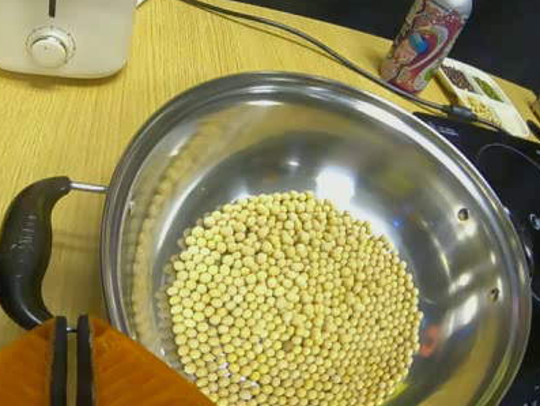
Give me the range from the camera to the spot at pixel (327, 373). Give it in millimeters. Relative to the camera, the spot at pixel (327, 373) sits at a depth of 240 mm.
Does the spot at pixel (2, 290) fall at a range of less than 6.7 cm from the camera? No
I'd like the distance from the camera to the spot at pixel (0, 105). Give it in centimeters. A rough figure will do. From the lens, the spot at pixel (0, 105) is about 25 cm away.
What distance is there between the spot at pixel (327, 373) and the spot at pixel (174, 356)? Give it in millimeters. The 3D distance between the spot at pixel (327, 373) and the spot at pixel (174, 356) comes to 93 mm.
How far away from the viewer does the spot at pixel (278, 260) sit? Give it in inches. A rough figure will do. Looking through the camera, the spot at pixel (278, 260) is about 11 in away.
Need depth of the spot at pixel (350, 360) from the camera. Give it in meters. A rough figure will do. In this image, the depth of the spot at pixel (350, 360) is roughly 0.25 m.
